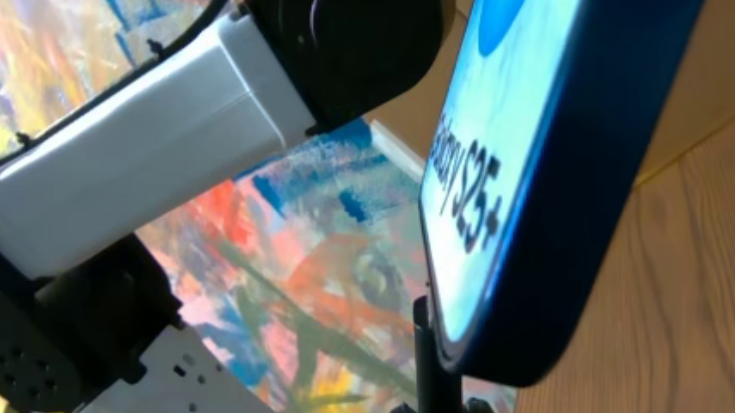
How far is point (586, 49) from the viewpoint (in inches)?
1.43

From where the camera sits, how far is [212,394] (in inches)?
13.69

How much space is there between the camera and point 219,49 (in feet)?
0.730

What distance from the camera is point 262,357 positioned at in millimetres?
1301

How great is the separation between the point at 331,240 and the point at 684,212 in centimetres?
60.7

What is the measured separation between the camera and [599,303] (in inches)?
24.92

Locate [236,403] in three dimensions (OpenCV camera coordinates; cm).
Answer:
(-8.2, 12.4, 35.4)

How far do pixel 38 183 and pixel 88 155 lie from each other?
31mm

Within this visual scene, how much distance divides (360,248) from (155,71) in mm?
800

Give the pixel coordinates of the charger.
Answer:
(426,369)

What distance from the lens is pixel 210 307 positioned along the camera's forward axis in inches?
49.76

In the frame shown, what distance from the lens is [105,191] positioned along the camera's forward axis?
0.262 meters

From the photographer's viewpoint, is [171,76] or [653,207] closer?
[171,76]

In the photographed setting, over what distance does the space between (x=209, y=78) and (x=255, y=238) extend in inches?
35.19

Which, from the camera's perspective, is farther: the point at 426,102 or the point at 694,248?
the point at 426,102

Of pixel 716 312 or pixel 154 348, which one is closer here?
pixel 154 348

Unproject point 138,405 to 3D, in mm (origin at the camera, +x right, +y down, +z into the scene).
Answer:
(-127, 112, 319)

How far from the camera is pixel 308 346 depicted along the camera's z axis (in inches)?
48.15
